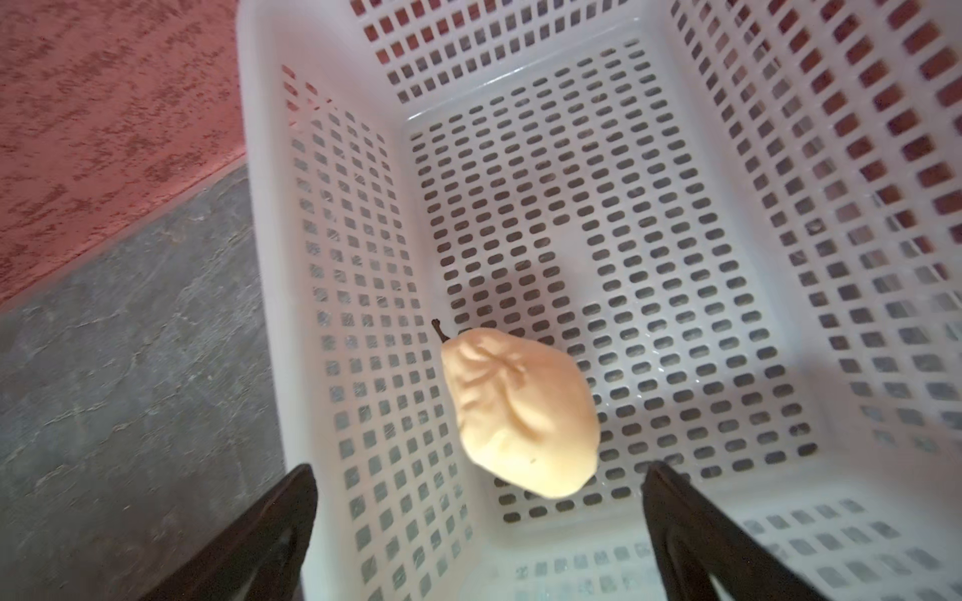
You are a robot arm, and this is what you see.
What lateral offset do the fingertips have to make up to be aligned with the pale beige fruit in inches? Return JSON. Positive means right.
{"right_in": 0.9}
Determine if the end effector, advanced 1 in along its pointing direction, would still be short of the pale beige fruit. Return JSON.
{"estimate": true}
